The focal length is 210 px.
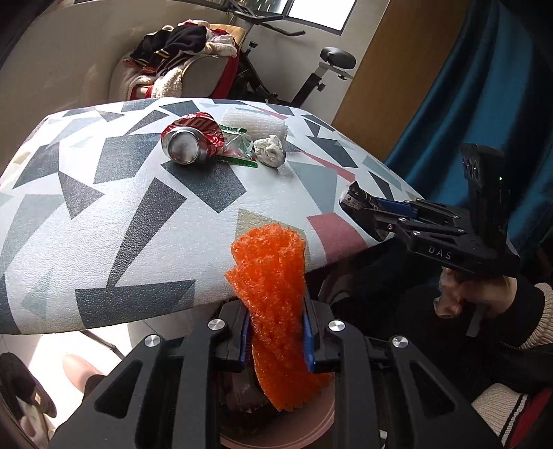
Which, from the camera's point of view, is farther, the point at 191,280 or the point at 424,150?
the point at 424,150

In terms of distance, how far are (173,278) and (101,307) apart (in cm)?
7.5

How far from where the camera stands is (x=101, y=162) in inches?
9.06

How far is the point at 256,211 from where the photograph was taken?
10.14 inches

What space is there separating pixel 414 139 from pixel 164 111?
0.83 metres

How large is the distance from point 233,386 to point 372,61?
1.11m

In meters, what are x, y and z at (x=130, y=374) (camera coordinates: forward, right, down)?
(0.046, -0.050, 0.051)

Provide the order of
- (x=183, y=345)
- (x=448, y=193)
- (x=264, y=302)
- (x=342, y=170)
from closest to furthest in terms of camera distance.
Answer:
(x=183, y=345), (x=264, y=302), (x=342, y=170), (x=448, y=193)

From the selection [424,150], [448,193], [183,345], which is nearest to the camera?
[183,345]

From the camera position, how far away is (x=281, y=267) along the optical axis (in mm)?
111

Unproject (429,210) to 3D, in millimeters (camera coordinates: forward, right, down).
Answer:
(196, 172, -17)

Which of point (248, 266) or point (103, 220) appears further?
point (103, 220)

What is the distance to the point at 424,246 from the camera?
0.460 feet

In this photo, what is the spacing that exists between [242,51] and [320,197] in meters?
1.28

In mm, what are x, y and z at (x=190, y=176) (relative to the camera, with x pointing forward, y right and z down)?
(265, -115, -64)

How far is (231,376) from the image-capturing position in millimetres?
363

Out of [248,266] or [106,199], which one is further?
[106,199]

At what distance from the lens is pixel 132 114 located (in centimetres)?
36.0

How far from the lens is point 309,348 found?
7.2cm

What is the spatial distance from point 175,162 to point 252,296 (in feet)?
0.84

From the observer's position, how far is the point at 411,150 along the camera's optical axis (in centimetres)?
66.5

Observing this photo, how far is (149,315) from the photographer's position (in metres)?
0.14
